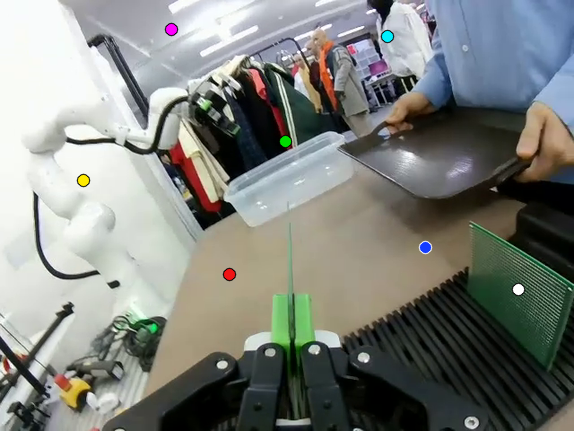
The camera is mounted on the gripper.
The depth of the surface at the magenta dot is 3.14 meters.
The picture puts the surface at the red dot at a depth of 0.63 meters.
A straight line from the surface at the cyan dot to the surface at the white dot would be 2.38 meters long.
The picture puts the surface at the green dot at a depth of 1.88 meters.
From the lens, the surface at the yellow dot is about 1.75 meters away.
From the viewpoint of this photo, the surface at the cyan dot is 2.02 meters away.
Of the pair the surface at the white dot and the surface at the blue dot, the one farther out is the surface at the blue dot.
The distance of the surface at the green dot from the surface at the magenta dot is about 2.56 meters.
